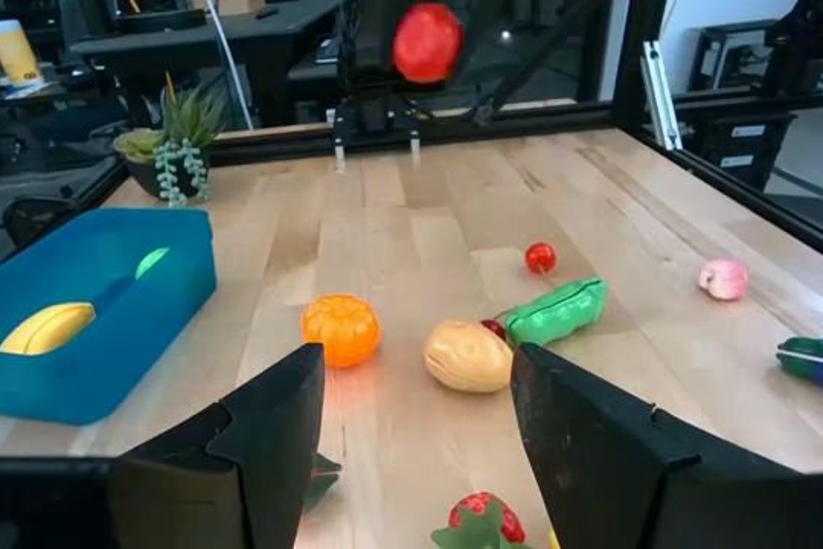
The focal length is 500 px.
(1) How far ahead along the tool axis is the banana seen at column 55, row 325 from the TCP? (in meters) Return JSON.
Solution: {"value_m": 0.212}
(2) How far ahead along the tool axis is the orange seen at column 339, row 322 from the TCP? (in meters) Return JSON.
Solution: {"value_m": 0.193}
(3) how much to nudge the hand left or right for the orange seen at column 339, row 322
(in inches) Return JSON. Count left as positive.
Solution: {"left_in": 1.4}
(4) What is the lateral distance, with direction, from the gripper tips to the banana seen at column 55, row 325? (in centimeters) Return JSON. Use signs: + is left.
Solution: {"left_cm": 23.4}
